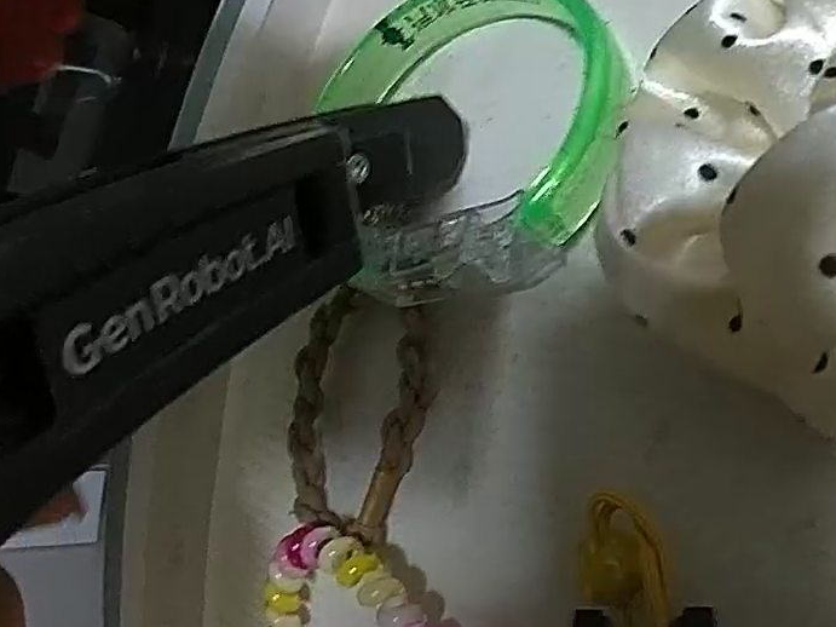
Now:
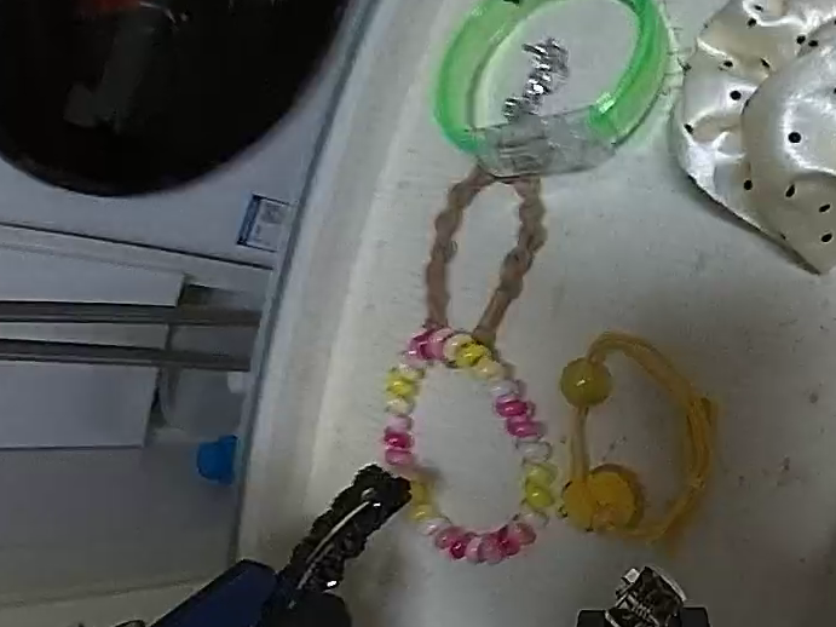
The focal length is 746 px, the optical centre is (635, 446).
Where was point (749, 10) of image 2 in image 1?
[722, 22]
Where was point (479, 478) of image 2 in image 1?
out of view
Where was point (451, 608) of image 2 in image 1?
out of view
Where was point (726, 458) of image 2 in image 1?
out of view
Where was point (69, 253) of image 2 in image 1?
hidden
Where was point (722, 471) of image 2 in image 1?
out of view
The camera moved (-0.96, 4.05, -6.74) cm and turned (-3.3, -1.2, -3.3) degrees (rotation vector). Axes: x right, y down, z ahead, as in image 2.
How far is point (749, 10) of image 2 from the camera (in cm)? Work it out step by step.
In image 1: (722, 22)
Lens distortion: too large to triangulate
Depth by eye ~ 15.7 cm
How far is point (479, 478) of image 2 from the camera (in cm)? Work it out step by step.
In image 1: out of view, so can't triangulate
Depth by eye ~ 23.2 cm
